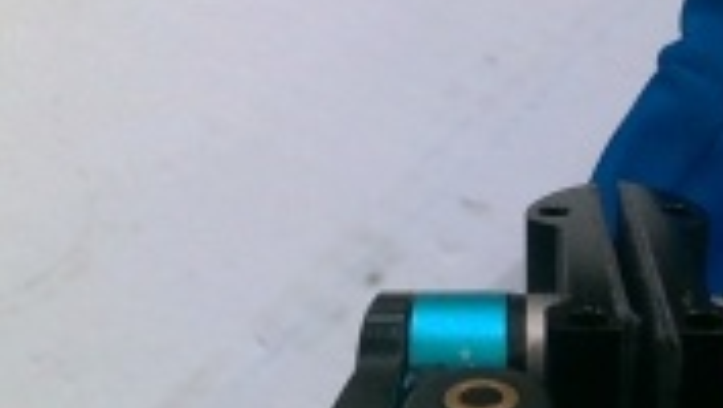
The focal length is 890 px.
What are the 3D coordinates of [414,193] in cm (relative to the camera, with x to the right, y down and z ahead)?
(1.4, -0.3, 23.1)

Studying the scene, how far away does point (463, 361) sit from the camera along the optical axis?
9.4cm

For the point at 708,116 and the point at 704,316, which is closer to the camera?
the point at 704,316

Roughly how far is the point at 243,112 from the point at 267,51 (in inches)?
1.05

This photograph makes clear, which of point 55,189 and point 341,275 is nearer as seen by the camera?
point 341,275

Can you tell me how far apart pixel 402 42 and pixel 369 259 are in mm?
82

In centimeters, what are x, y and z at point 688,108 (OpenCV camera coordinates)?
(6.5, -2.0, 17.1)

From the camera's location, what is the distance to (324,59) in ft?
0.894

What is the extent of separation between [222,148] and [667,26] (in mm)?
134

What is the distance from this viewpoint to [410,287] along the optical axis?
0.693ft

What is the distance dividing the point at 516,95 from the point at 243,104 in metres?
0.078

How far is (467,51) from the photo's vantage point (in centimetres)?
26.5

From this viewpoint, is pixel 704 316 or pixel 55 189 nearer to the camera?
pixel 704 316

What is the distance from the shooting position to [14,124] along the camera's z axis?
0.274 m

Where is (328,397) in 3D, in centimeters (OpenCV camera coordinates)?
(-0.7, 4.2, 19.6)

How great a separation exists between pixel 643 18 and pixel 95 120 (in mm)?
162

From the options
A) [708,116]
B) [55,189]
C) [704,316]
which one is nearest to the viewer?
[704,316]

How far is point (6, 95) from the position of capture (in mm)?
283

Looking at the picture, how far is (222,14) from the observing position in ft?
0.968

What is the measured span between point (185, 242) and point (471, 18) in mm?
110

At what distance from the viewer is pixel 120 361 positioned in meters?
0.213

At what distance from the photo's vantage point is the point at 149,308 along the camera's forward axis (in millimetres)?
222

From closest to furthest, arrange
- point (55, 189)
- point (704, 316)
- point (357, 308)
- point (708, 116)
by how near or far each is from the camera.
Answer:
point (704, 316), point (708, 116), point (357, 308), point (55, 189)
